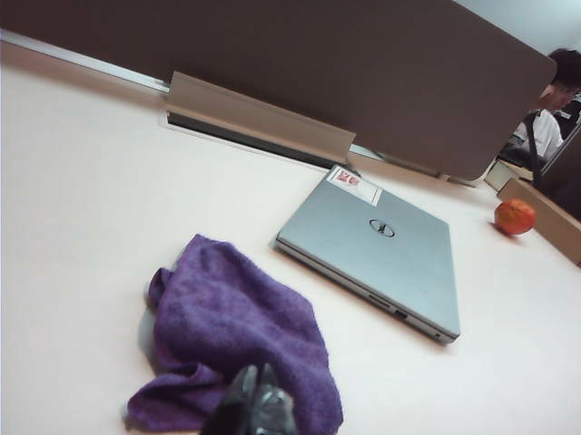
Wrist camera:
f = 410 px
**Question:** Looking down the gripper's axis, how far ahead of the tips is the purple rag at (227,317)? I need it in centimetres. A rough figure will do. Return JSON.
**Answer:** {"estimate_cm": 17}

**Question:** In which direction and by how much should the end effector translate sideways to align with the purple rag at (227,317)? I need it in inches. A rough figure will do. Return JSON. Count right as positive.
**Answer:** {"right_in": -2}

